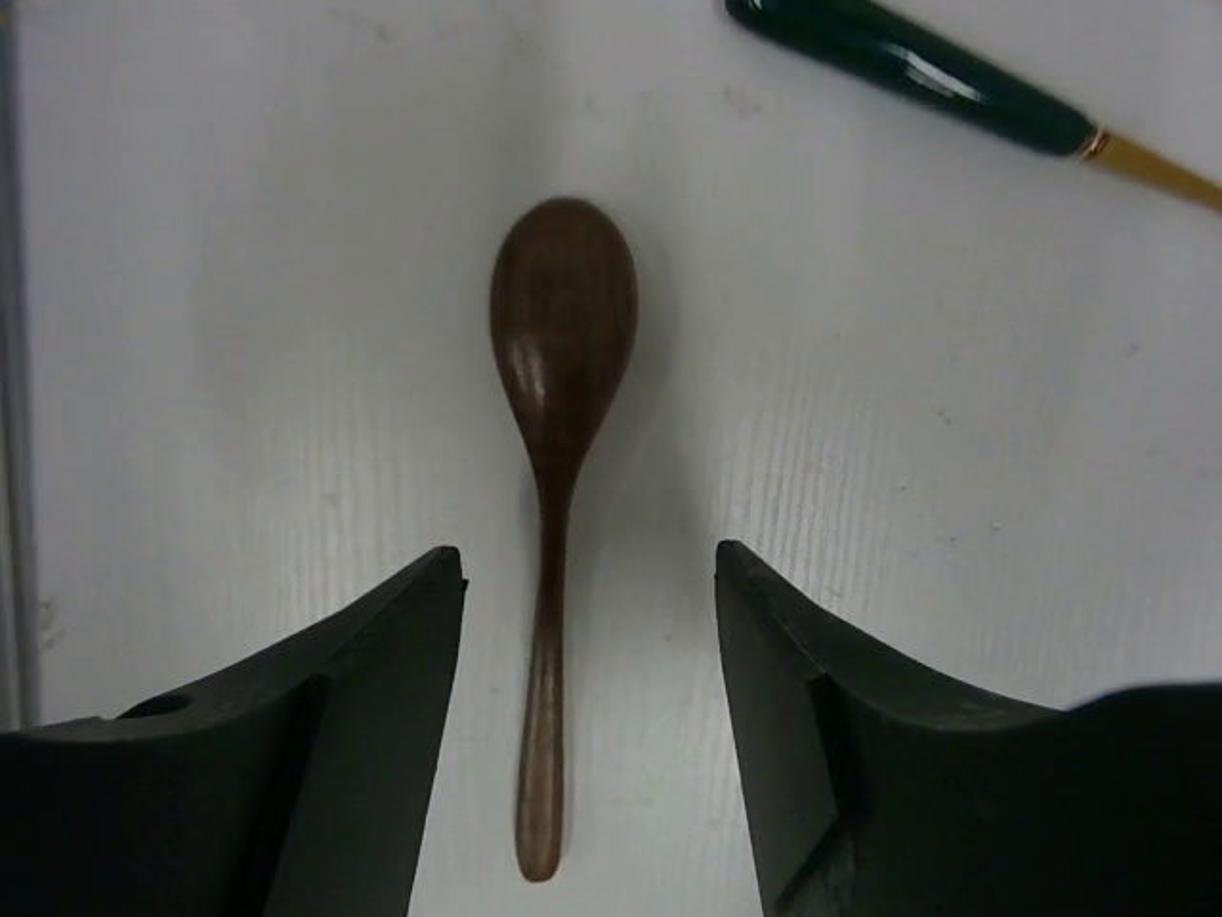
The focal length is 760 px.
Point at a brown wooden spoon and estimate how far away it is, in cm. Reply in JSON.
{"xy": [562, 277], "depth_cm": 15.7}
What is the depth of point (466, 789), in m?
0.19
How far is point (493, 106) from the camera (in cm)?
16.5
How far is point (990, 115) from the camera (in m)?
0.16
